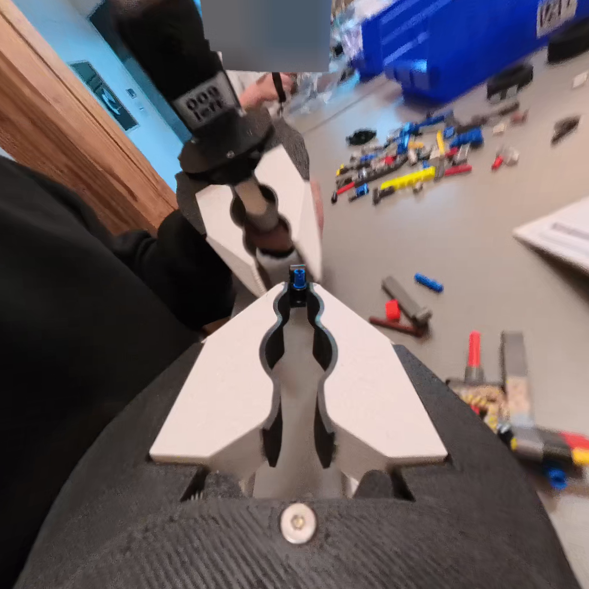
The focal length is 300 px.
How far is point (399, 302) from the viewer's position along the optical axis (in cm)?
20.5

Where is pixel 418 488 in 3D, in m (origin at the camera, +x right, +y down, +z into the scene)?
(0.024, 0.038, 0.055)

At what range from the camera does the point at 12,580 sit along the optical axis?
0.522 ft

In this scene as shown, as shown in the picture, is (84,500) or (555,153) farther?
(555,153)

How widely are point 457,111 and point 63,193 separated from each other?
1.524 ft

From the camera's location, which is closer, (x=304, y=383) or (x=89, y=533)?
(x=89, y=533)

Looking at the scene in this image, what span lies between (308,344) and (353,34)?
2.667 feet

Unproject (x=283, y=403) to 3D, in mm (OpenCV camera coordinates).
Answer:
(-7, 77, 205)

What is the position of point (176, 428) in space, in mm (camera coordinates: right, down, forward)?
(-27, 31, 67)

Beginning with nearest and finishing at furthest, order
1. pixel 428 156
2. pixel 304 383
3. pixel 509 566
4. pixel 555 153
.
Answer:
pixel 509 566, pixel 304 383, pixel 555 153, pixel 428 156

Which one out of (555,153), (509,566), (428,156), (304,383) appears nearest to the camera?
(509,566)

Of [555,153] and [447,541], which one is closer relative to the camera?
[447,541]

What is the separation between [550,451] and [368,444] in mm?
84

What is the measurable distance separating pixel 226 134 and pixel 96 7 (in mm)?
5685

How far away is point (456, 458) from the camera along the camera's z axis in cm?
6.0

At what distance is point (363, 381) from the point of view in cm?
7.9

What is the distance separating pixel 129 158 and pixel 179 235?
61.7 cm

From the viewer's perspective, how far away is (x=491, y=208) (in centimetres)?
23.3

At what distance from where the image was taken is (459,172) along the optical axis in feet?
0.934

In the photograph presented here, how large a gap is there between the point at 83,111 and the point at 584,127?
35.63 inches

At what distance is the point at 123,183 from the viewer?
755mm

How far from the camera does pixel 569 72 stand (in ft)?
1.022

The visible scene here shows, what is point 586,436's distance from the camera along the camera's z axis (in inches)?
4.13
